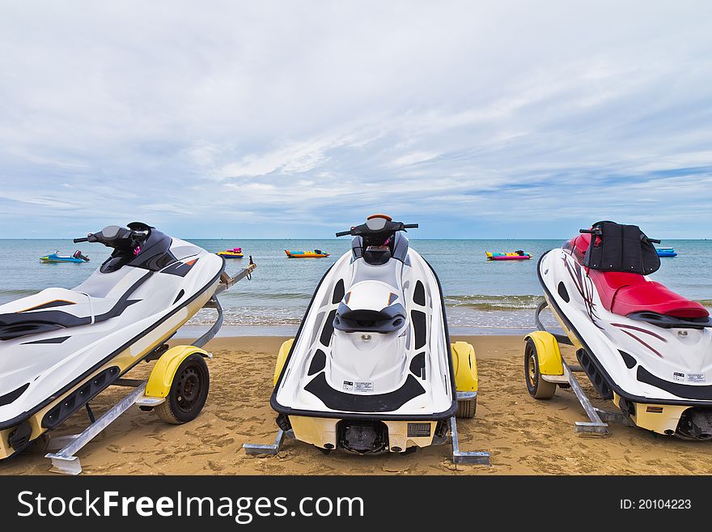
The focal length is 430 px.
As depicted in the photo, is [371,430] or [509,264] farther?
[509,264]

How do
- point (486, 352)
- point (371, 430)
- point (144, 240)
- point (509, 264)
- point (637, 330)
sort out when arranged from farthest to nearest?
point (509, 264) > point (486, 352) > point (144, 240) > point (637, 330) > point (371, 430)

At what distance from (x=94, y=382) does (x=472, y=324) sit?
10032 millimetres

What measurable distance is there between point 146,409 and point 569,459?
156 inches

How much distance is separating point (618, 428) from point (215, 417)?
431 cm

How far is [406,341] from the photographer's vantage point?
154 inches

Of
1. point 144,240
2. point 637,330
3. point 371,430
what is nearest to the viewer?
point 371,430

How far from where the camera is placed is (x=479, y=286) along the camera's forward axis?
2184 centimetres

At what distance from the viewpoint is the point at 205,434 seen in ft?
14.5

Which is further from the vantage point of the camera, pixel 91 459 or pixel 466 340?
pixel 466 340

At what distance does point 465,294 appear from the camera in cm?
1889

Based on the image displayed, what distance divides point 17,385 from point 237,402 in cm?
256

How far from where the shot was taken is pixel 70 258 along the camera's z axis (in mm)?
39344

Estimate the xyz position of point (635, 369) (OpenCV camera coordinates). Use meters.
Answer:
(2.50, 0.93, 3.86)

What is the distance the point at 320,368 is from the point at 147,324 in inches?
78.4

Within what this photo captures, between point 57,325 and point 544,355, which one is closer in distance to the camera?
point 57,325

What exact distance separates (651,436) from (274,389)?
3.66m

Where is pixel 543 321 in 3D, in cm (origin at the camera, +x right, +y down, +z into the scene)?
(534, 157, 1228)

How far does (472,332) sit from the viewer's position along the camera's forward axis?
10898mm

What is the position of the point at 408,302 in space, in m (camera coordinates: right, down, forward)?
(0.54, 0.37, 4.43)

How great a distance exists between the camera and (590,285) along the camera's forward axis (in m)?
4.93

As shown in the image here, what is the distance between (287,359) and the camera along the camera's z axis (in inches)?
157

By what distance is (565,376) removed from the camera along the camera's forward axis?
4934 millimetres
